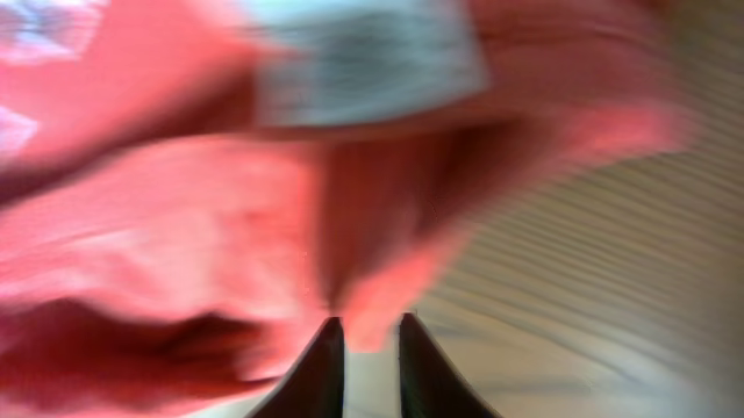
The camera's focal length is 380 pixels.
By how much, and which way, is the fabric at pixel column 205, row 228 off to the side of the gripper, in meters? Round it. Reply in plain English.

Measured left/right from the fingertips, the fabric at pixel column 205, row 228 sits 0.06 m to the left.

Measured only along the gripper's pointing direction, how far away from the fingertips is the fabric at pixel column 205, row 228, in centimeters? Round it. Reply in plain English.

The approach depth from the fingertips to the fabric at pixel column 205, row 228 is about 6 cm.

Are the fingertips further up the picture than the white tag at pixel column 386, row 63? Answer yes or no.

No.

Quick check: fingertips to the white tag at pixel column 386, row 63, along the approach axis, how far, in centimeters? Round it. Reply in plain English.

The approach-axis offset between the TCP and the white tag at pixel column 386, row 63 is 6 cm.

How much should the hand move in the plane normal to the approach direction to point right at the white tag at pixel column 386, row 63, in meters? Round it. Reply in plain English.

The in-plane displacement from the gripper axis to the white tag at pixel column 386, row 63 amounts to 0.01 m to the right and 0.06 m up.

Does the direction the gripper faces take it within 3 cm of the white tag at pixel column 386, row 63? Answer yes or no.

no

